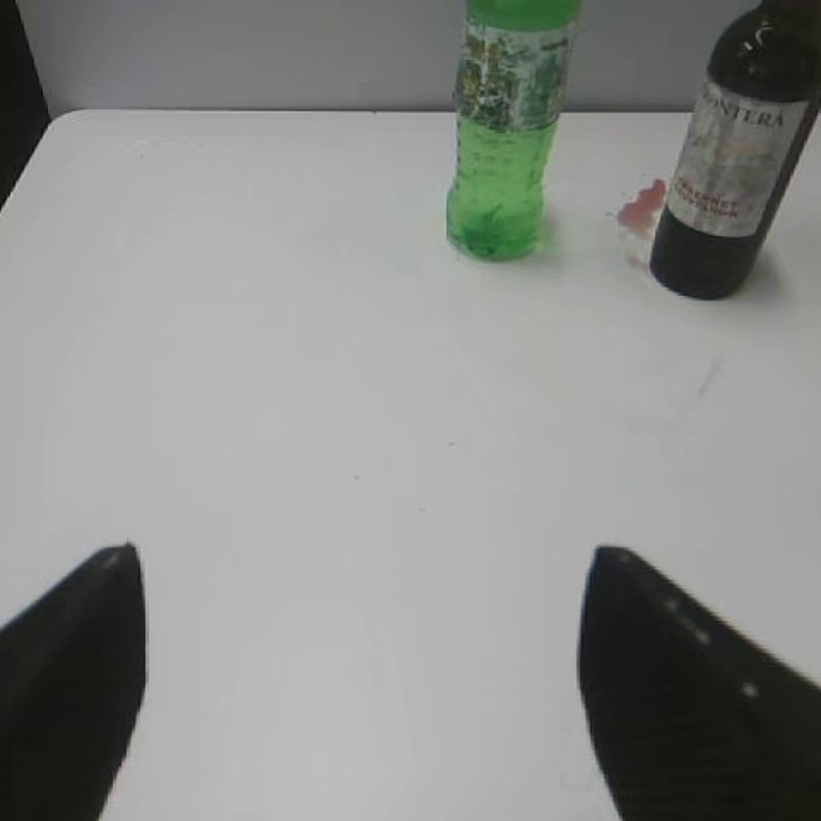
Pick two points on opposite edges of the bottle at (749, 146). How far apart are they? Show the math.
Physical span: about 5.7 cm
Edge pixels: (690, 121), (795, 165)
Apparent span = sqrt((795 - 690)^2 + (165 - 121)^2) = 114 px
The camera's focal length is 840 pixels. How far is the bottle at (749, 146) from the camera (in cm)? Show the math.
Distance from the camera = focal length * physical span / apparent span = 840 * 5.7 / 114 = 42.0 cm
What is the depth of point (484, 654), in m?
0.352
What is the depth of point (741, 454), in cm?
41.8
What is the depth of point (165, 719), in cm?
33.8
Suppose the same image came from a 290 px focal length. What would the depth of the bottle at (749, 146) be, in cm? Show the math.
Distance from the camera = focal length * physical span / apparent span = 290 * 5.7 / 114 = 14.5 cm
